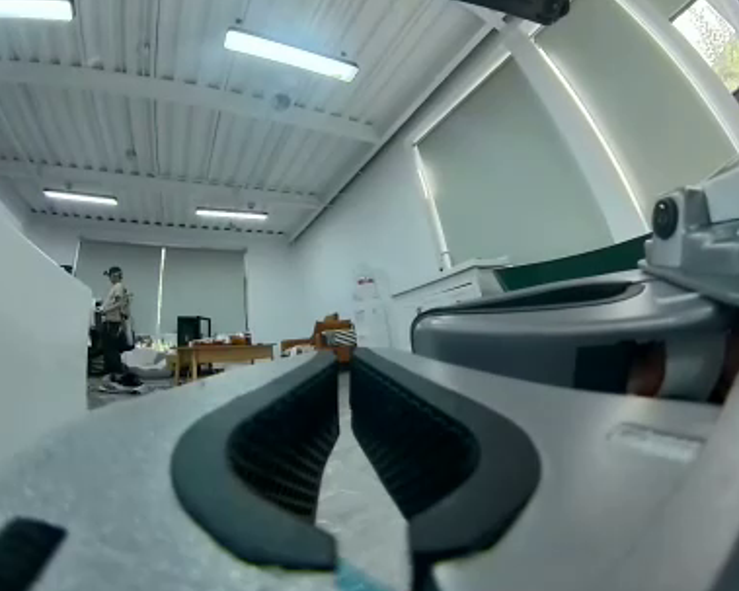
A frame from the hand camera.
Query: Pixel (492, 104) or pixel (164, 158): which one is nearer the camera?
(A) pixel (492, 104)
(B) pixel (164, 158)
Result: (A) pixel (492, 104)
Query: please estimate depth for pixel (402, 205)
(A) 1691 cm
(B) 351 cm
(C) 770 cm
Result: (B) 351 cm
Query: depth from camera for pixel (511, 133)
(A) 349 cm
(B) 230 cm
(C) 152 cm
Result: (B) 230 cm
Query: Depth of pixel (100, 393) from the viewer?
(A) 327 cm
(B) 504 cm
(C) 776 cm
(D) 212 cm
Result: (D) 212 cm
